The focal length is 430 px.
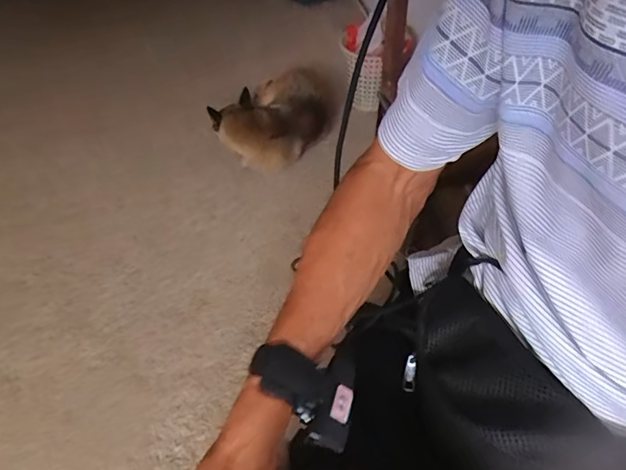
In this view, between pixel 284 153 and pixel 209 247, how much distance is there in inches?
15.91

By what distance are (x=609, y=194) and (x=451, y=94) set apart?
11.3 cm

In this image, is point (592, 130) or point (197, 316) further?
point (197, 316)

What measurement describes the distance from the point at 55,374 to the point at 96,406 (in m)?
0.156

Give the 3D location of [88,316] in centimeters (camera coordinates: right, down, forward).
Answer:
(-59.8, 21.8, 113.6)

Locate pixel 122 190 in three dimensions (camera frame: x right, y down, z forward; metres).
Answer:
(-0.629, -0.146, 1.415)

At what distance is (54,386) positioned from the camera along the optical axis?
1.009m

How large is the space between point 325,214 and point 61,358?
1.000 meters

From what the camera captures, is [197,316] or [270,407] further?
[197,316]

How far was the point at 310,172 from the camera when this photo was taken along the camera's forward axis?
4.610 ft

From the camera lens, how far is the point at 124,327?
3.627 feet

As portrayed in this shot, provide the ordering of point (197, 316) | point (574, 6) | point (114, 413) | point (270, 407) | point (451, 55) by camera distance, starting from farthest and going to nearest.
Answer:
1. point (197, 316)
2. point (114, 413)
3. point (270, 407)
4. point (451, 55)
5. point (574, 6)

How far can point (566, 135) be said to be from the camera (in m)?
0.244

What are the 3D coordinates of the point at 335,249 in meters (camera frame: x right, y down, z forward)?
(0.017, 0.011, 0.335)

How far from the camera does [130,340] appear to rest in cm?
107.6

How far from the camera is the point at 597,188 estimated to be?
0.783 ft

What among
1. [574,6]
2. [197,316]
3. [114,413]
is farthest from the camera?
[197,316]

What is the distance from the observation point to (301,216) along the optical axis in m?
1.290

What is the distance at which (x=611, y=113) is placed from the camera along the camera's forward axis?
0.212 metres

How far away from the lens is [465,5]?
0.836 feet

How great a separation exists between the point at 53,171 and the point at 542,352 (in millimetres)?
1501

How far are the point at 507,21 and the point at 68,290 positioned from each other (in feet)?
4.149

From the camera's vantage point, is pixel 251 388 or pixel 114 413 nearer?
pixel 251 388
